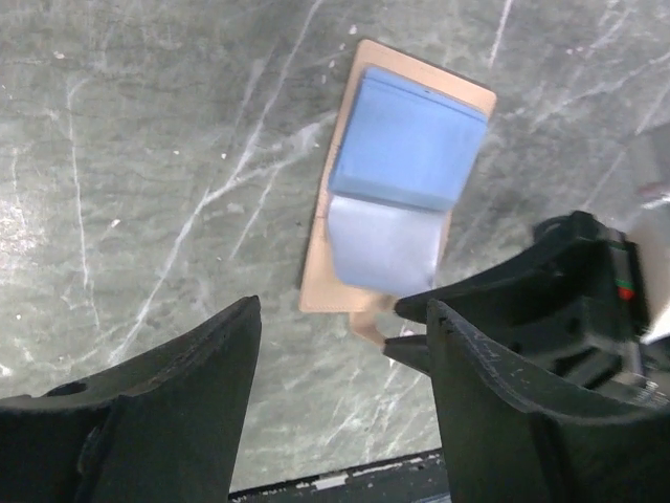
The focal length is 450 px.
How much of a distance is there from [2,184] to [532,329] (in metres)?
0.245

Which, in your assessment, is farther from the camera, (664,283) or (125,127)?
(125,127)

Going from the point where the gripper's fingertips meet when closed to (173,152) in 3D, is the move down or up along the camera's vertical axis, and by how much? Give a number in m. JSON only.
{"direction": "up", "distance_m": 0.067}

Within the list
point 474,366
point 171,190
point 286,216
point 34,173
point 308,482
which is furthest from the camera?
point 308,482

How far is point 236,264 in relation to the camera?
26.5 centimetres

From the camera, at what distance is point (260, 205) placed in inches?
10.11

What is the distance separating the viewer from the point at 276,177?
0.254 meters

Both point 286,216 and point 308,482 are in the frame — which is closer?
point 286,216

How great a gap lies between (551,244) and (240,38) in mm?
183

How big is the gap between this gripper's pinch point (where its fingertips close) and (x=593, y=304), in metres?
0.112

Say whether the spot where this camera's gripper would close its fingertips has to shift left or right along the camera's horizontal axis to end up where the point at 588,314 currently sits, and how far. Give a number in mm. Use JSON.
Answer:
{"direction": "right", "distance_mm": 103}

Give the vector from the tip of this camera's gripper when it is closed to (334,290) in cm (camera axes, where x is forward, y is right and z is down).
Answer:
(15.1, -0.3, 0.8)

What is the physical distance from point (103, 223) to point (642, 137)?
242mm

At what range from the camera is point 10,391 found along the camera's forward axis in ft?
0.783

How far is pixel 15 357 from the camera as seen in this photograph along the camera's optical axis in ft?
0.765

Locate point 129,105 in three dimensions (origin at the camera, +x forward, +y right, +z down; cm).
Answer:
(21.1, -9.3, -6.6)

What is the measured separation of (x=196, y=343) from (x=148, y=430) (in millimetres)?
32

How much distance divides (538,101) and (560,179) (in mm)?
75

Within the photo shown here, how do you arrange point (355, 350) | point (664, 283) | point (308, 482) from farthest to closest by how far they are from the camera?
point (308, 482)
point (355, 350)
point (664, 283)

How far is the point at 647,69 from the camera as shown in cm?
35.3

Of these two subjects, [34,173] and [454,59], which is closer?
[34,173]

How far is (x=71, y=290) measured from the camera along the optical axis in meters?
0.232

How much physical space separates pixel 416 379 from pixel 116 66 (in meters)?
0.305

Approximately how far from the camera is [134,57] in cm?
20.4

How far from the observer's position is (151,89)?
8.34 inches

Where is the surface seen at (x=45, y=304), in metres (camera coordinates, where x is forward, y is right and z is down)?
(0.229, -0.142, 0.026)

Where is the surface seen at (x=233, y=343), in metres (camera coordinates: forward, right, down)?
(0.118, -0.026, 0.024)
